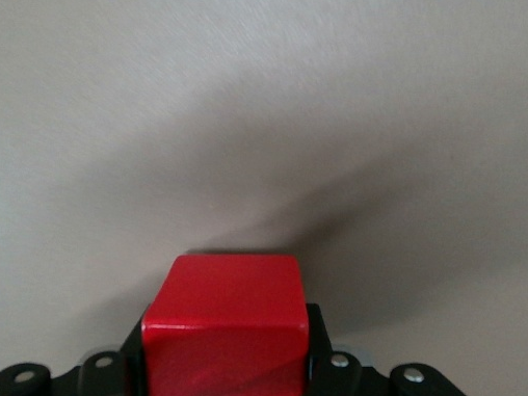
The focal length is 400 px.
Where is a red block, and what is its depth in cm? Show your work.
Position in the image: (226, 321)
Endpoints: (142, 336), (308, 336)
Size in the image = 308 - 142 = 166 px
Physical size ~ 4.8 cm
Distance from the camera = focal length * physical size / size in the image = 400 * 4.8 / 166 = 11.6 cm
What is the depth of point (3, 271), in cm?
17.6
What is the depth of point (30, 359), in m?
0.184
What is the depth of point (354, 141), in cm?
16.0
